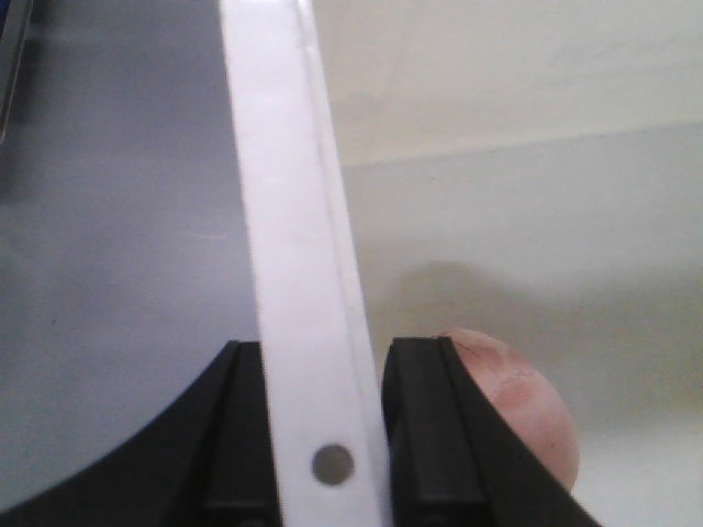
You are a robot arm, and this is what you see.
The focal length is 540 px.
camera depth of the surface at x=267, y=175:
8.9 centimetres.
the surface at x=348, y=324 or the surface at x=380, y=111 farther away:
The surface at x=380, y=111.
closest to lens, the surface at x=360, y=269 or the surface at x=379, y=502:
The surface at x=379, y=502.
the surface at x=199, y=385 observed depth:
9.3 centimetres.
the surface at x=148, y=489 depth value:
6.6 centimetres.
